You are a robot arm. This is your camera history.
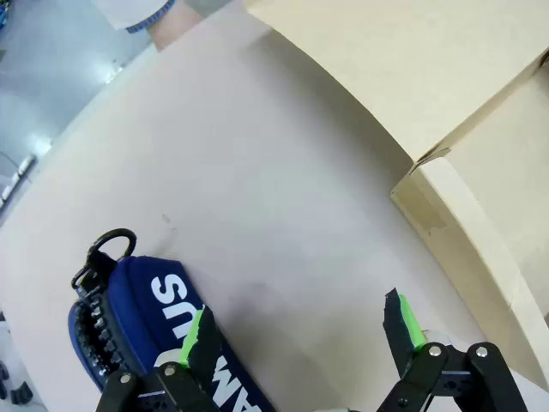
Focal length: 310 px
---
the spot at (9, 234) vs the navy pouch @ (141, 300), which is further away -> The spot at (9, 234)
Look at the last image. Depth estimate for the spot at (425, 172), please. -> 15.3 cm
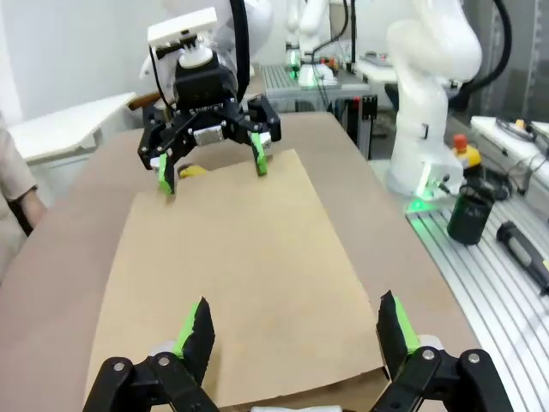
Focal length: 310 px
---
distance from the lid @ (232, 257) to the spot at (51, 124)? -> 118.0 cm
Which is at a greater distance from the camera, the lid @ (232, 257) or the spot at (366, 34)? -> The spot at (366, 34)
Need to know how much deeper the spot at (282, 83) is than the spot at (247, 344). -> 156.7 cm
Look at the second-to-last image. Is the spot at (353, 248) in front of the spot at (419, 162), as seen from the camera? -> No
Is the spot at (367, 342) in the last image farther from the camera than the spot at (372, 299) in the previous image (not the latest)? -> No
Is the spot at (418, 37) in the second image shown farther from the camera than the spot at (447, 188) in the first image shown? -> Yes
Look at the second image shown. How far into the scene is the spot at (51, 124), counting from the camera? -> 96.0 cm
